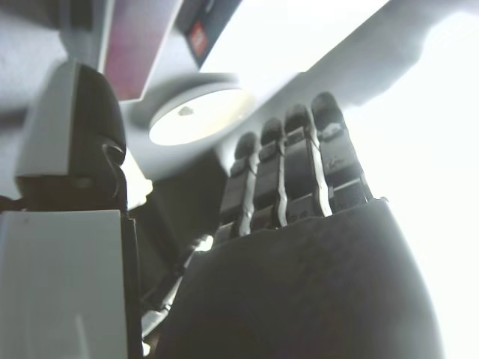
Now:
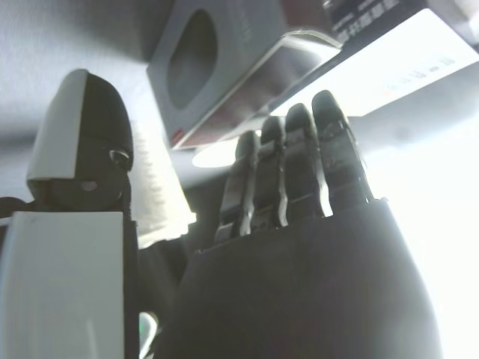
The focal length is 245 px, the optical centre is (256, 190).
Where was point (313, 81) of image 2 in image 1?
[226, 27]
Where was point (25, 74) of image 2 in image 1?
out of view
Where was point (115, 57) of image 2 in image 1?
[27, 24]
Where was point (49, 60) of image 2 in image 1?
out of view
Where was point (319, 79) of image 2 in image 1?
[231, 24]
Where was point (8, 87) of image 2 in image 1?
out of view
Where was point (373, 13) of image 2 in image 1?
out of view
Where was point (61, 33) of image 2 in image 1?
out of view
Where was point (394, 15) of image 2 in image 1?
out of view
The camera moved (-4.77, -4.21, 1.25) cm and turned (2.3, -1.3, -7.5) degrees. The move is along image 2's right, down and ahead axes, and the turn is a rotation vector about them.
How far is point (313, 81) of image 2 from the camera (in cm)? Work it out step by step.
In image 1: (226, 27)
Lens distortion: small
Without the rotation = (226, 27) rotated by (-2.3, 1.3, 7.5) degrees = (253, 39)
Disparity in x = 253 − 313 = -60 px
Pixels from centre = 253 − 256 = -3 px
Depth = (focal length × move right − pixels from centre × move ahead) / disparity = (245 × (-4.77) − (-3) × 1.25) / (-60) = (-1168.65 − (-3.75)) / (-60) = -1164.9 / (-60) = 19.4 cm
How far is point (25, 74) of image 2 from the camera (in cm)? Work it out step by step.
In image 1: out of view, so can't triangulate
Estimated depth ≈ 15.3 cm
